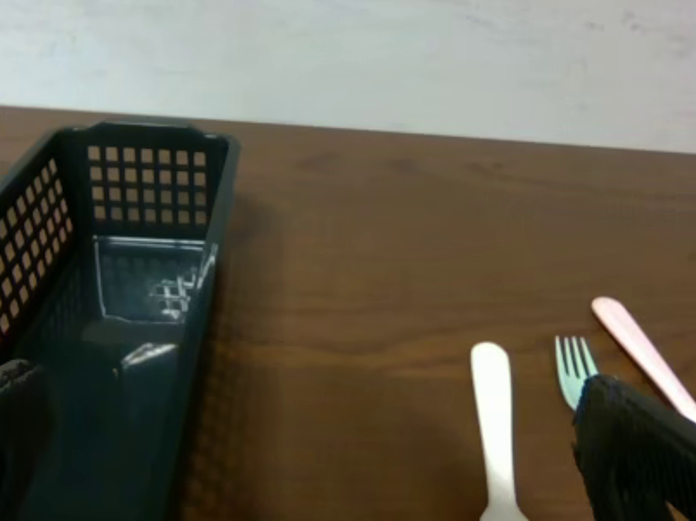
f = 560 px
### How far does the fork handle at x=612, y=312 sit to either side of the jaws?
20.2cm right

### Give the along-axis distance from the fingertip plane to the fork handle at x=612, y=312.
24.1cm

